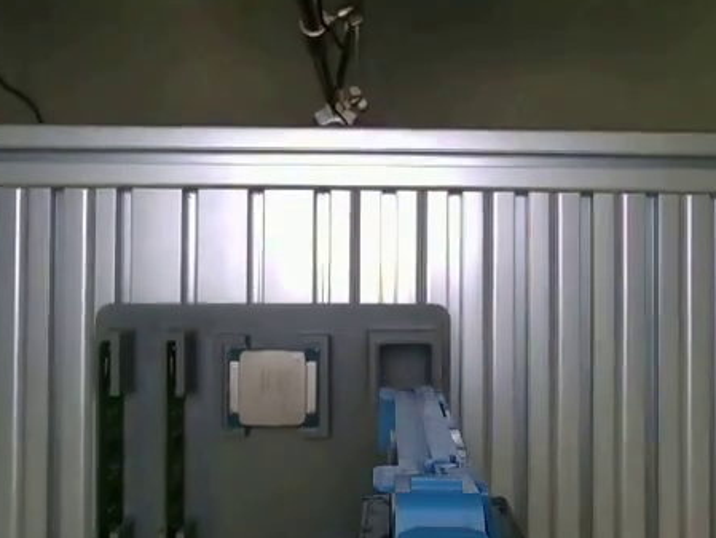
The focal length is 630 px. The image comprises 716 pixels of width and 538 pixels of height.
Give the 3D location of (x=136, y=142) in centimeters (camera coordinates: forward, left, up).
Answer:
(37.8, 13.1, 7.5)

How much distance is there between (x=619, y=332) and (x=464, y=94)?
91.3cm

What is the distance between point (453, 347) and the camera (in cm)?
37.3

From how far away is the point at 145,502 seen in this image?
14.28 inches

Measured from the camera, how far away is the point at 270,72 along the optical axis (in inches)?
47.95

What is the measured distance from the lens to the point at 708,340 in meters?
0.371

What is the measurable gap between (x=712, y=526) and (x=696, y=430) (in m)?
0.059

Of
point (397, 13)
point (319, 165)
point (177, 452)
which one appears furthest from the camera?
point (397, 13)

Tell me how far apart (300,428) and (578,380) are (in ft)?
0.545

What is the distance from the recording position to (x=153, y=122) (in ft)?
4.003

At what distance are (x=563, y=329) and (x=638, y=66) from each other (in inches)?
40.70

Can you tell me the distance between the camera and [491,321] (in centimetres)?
37.4

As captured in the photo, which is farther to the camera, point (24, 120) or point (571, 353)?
point (24, 120)

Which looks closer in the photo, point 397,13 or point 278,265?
point 278,265

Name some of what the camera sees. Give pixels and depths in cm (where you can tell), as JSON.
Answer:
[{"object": "table", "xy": [673, 358], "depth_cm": 37.1}, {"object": "dark floor", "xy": [594, 24], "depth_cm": 121.0}, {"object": "tray", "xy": [354, 519]}]

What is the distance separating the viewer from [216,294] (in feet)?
1.231

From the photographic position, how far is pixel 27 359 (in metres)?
0.376

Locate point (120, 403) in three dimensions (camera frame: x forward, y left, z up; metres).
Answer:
(0.361, 0.135, -0.076)
